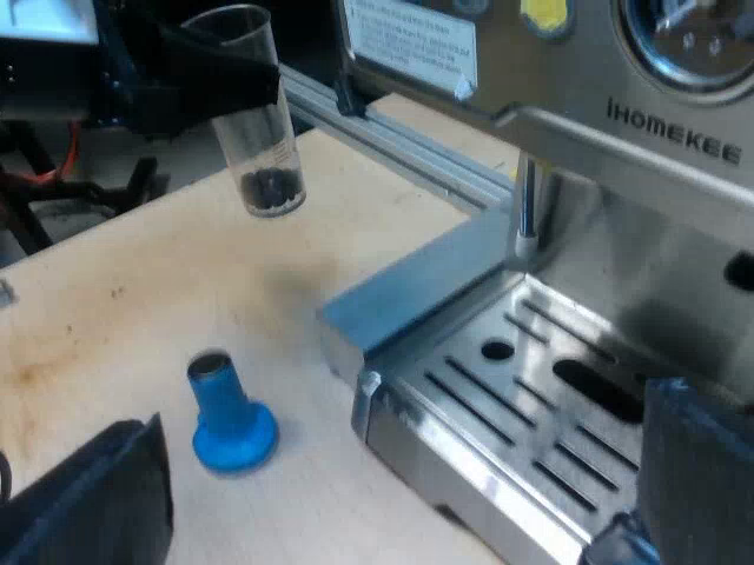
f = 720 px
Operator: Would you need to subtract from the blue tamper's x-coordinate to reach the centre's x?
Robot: no
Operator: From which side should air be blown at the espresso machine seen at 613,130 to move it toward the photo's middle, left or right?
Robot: right
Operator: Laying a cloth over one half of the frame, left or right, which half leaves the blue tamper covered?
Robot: left
